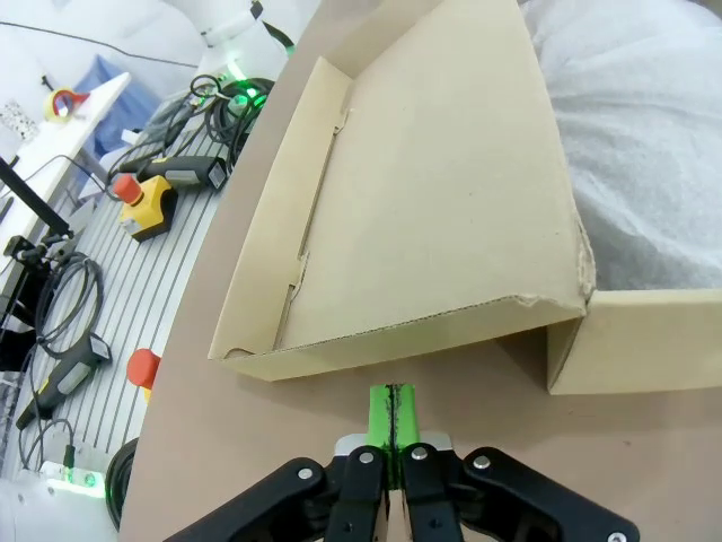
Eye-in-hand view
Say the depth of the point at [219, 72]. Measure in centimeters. 63.3 centimetres.
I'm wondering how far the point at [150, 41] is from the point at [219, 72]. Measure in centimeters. 157.9 centimetres.
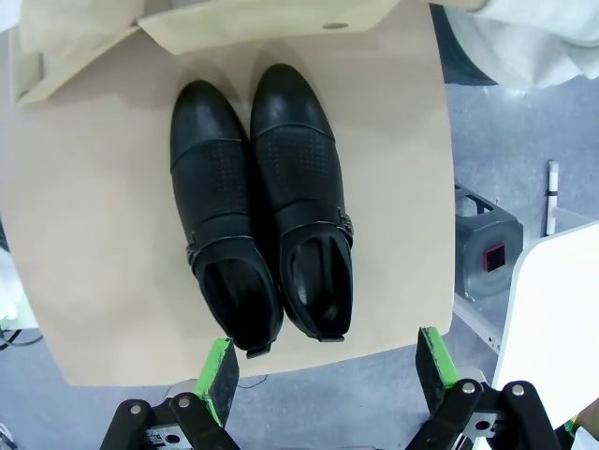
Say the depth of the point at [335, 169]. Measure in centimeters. 32.6 centimetres.
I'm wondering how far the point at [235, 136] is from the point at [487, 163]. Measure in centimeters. 133.5 centimetres.
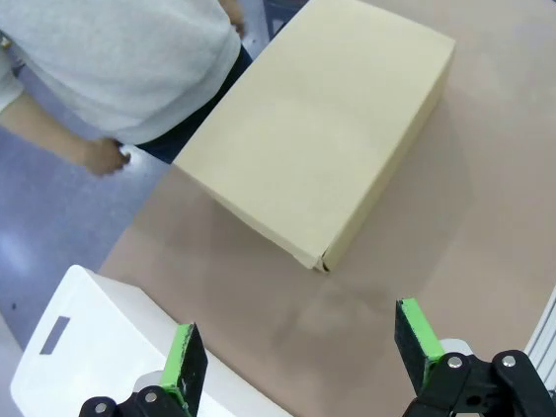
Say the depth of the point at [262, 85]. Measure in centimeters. 42.9 centimetres.
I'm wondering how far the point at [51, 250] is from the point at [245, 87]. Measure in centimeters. 188.9 centimetres.
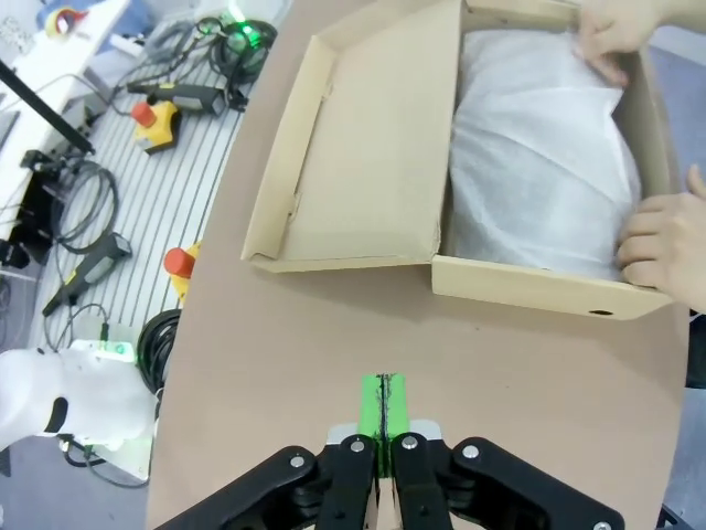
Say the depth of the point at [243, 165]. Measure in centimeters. 49.8 centimetres.
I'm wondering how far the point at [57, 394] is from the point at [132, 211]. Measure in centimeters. 40.0 centimetres.
